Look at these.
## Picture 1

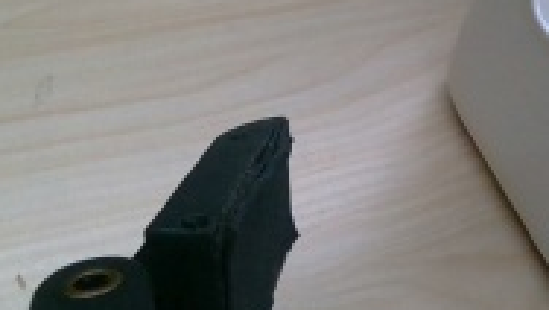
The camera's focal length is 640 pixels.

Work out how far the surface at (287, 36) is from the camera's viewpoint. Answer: 11.9 inches.
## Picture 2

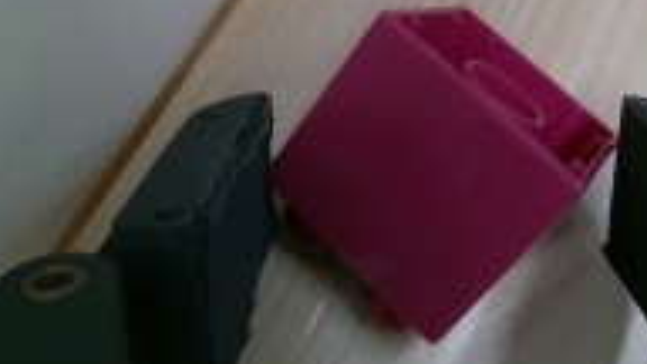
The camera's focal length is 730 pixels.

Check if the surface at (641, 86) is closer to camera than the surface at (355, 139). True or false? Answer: False.
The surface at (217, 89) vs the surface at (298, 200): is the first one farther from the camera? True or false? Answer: True.
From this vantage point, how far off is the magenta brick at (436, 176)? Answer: 3.1 inches.
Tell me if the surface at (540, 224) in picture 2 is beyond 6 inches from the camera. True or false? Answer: False.
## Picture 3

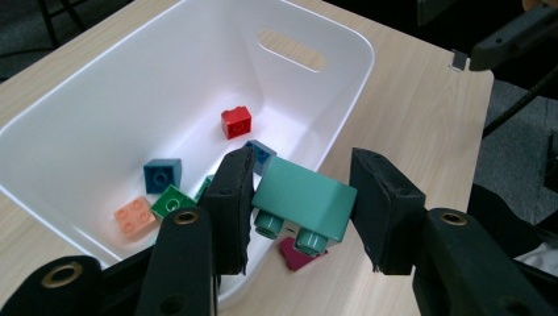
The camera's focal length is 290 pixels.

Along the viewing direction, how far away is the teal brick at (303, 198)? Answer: 3.5 inches.
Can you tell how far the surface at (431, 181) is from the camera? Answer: 14.1 inches.
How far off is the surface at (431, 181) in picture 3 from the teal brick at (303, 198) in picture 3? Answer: 12.9 inches.
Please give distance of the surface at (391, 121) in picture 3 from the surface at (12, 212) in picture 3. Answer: 18.2 inches.
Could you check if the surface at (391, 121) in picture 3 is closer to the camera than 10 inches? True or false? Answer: False.
